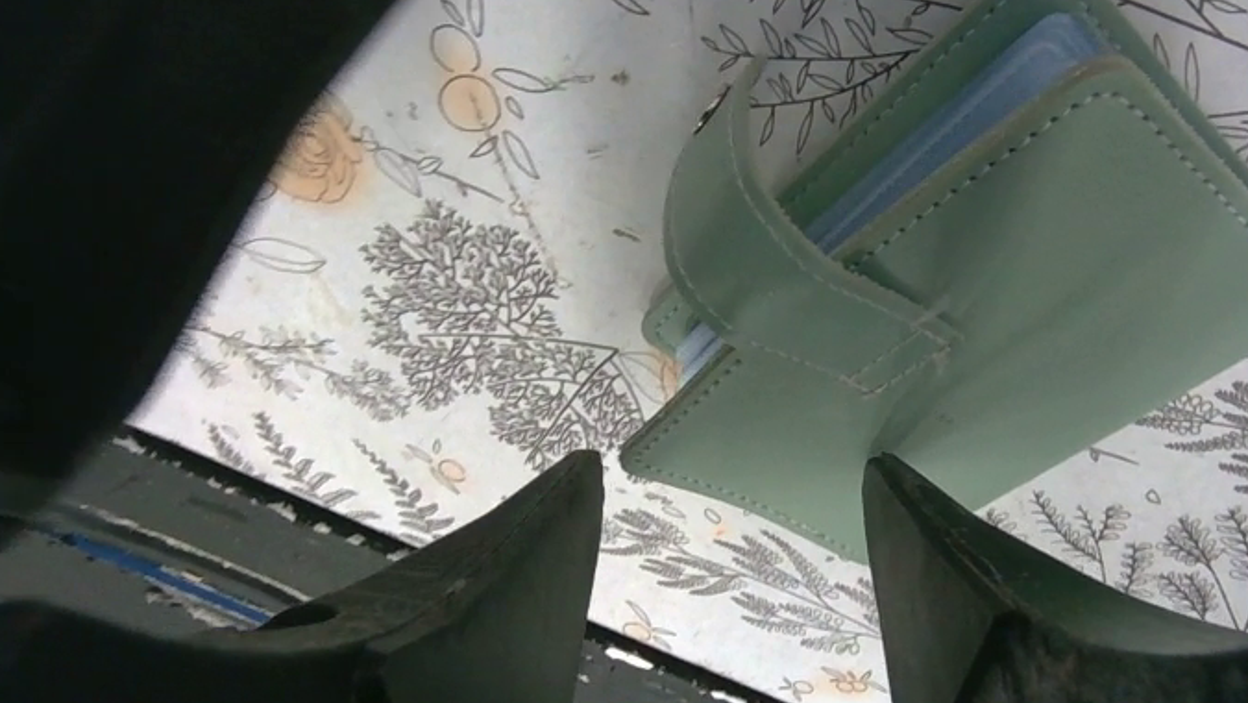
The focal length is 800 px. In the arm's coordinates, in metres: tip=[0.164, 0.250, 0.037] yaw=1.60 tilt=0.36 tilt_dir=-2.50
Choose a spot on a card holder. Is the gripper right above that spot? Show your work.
Card holder: at (1084, 267)
Going straight down, the gripper lands at: (731, 468)
Gap right in the picture ≈ 0.051 m
Gap up in the picture ≈ 0.047 m
Picture right, in the arm's axes = (cos(yaw), sin(yaw)) = (cos(1.60), sin(1.60)) = (-0.029, 1.000)
Picture up, in the arm's axes = (-sin(yaw), cos(yaw)) = (-1.000, -0.029)
Move = gap right × picture right + gap up × picture up = 0.051 × (-0.029, 1.000) + 0.047 × (-1.000, -0.029) = (-0.048, 0.050) m
Goal = tip + move = (0.164, 0.250) + (-0.048, 0.050) = (0.116, 0.300) m
Length of the move = √((-0.048)² + 0.050²) = 0.069 m
Lined up (within 0.02 m)? 0.069 ≥ 0.02, so no
